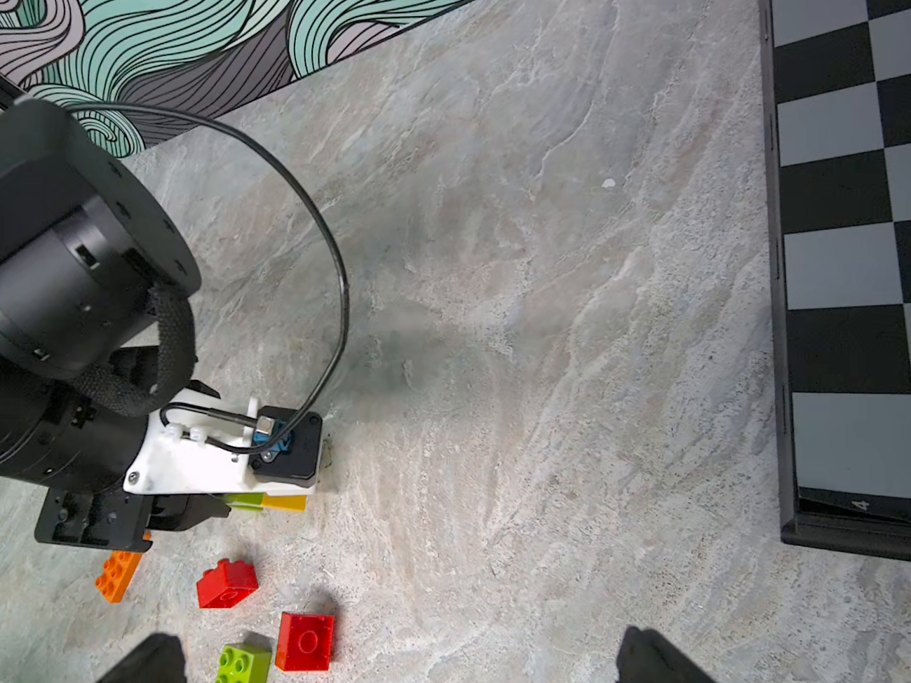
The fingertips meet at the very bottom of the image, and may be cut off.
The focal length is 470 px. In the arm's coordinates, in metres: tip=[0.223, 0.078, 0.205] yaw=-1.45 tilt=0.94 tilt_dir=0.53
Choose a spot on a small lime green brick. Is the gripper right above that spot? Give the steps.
Small lime green brick: at (240, 677)
Spot straight below the gripper: (567, 614)
Offset right in the picture ~ -0.223 m
Offset up in the picture ~ -0.045 m
Picture right, in the arm's axes = (cos(yaw), sin(yaw)) = (cos(-1.45), sin(-1.45)) = (0.121, -0.993)
Picture up, in the arm's axes = (-sin(yaw), cos(yaw)) = (0.993, 0.121)
Move = offset right * picture right + offset up * picture up = -0.223 * (0.121, -0.993) + (-0.045) * (0.993, 0.121) = (-0.072, 0.216) m
New position = tip + move = (0.223, 0.078) + (-0.072, 0.216) = (0.151, 0.294) m
Distance to move = sqrt((-0.072)**2 + 0.216**2) = 0.228 m
Lined up (within 0.02 m)? 0.228 >= 0.02, so no
